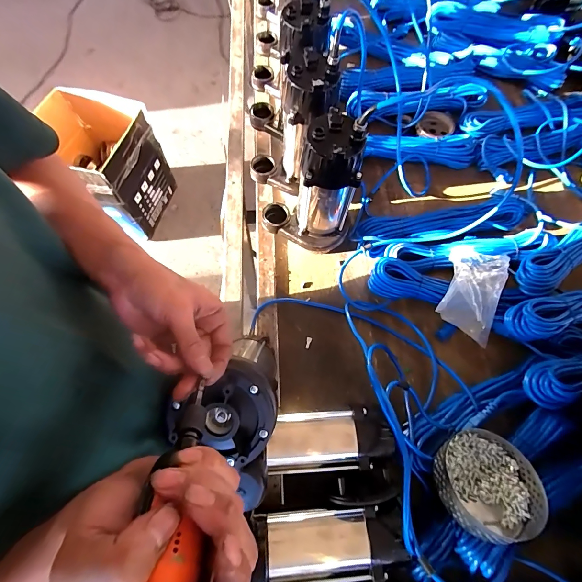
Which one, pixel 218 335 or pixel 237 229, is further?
pixel 237 229

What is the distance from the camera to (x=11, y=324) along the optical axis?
8.73 inches

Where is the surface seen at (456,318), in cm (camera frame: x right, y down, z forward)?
(30.1, 5.1, 58.7)

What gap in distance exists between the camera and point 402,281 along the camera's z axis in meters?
0.61

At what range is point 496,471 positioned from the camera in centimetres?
48.3

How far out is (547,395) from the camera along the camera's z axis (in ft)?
1.69

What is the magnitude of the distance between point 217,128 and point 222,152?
0.482 feet

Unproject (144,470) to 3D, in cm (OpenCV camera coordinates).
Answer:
(-9.8, 12.0, 21.5)

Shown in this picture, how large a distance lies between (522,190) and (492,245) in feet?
0.82

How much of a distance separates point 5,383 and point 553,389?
0.68 meters

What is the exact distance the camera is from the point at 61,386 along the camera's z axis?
248 mm

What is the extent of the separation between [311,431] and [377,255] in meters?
0.38

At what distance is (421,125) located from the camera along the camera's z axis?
83.7 cm

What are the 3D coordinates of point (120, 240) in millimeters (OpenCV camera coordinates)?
(-159, -47, 300)

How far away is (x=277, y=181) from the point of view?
0.68 metres

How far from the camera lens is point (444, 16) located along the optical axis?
0.91 metres

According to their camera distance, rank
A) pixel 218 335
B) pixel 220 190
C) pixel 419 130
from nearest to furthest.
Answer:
pixel 218 335, pixel 419 130, pixel 220 190

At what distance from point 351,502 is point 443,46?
117.4cm

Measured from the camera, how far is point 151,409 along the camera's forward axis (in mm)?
322

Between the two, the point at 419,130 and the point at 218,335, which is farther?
the point at 419,130

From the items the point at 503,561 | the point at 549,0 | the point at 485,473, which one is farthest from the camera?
the point at 549,0

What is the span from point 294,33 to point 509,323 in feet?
2.08

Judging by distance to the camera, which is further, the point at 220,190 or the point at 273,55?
the point at 220,190
